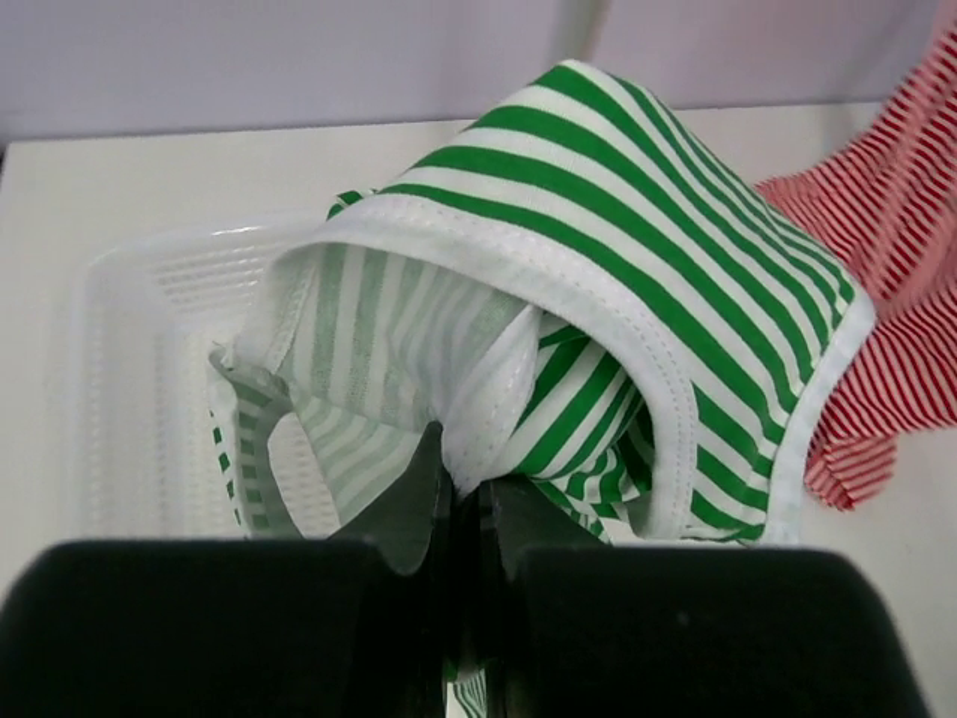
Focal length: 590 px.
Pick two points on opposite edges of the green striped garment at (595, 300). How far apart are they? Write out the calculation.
Actual size ≈ 15.6 cm
Edge pixels: (258, 296), (870, 305)
Size in pixels = √((870 - 258)² + (305 - 296)²) = 612 px
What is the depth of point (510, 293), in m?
0.099
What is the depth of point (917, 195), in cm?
57.4
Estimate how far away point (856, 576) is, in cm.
3.4
